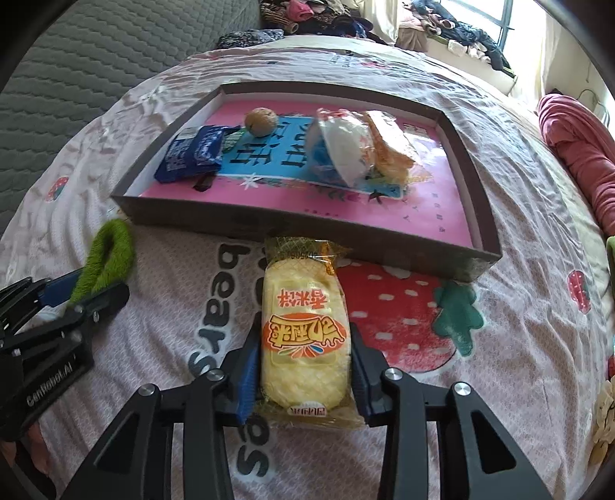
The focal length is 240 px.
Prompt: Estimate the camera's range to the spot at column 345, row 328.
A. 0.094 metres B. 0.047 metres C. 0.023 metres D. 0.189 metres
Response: A

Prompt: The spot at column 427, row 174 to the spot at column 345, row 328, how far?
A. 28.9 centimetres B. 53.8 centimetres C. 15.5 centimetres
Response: C

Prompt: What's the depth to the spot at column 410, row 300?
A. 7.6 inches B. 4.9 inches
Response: B

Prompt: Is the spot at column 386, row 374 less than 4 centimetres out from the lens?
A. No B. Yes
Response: A

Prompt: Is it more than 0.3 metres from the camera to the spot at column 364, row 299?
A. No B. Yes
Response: A

